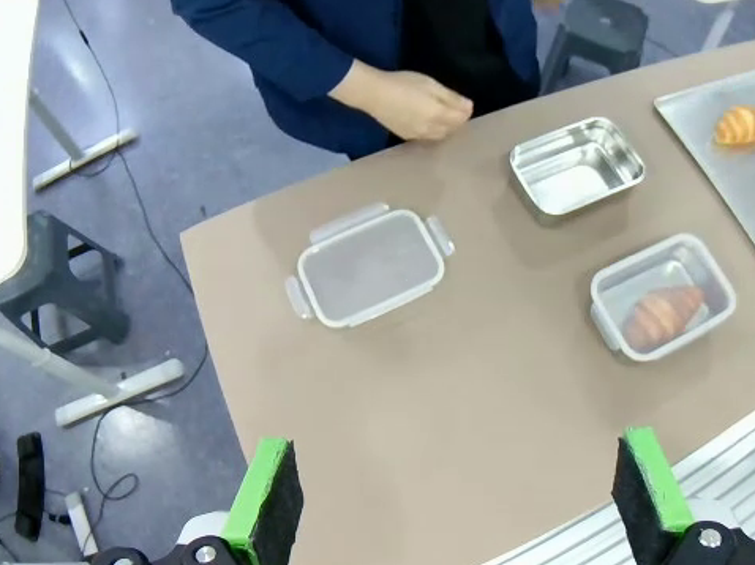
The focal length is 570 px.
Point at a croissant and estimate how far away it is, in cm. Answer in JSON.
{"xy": [664, 313], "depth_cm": 72.0}
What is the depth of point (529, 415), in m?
0.713
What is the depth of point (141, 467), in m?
1.511
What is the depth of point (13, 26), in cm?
101.6
